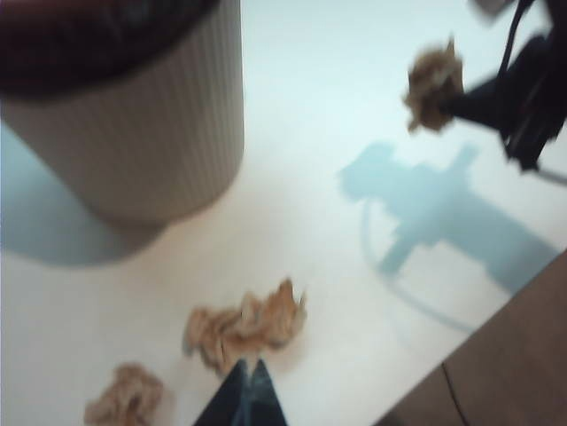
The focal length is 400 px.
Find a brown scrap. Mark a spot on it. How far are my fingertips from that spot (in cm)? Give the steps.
Where the fingertips would meet: at (251, 375), depth ≈ 9.5 cm
Brown scrap: at (229, 335), depth ≈ 33.6 cm
Ahead = object depth − fingertip depth = 33.6 − 9.5 = 24.1 cm
Right of the fingertips ≈ -4.3 cm
Down from the fingertips ≈ 6.3 cm
Distance = √(ahead² + right² + down²) = √(24.1² + (-4.3)² + 6.3²) = 25.3 cm
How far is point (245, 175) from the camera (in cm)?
44.0
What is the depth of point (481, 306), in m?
0.38
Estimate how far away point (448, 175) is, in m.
0.45
